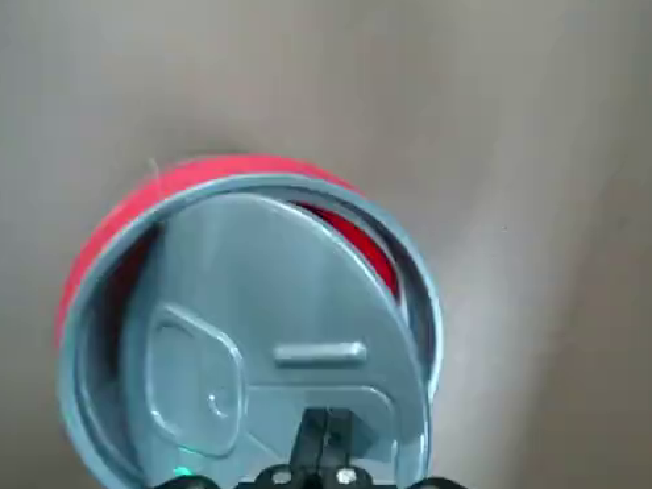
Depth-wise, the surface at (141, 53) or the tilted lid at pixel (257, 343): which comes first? the tilted lid at pixel (257, 343)
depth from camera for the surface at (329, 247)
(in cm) ~17.5 cm
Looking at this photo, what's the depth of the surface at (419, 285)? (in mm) ~227 mm
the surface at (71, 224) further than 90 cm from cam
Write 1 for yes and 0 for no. 0
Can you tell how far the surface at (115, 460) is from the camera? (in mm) ~207 mm
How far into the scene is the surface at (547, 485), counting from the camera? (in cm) ~53.3 cm
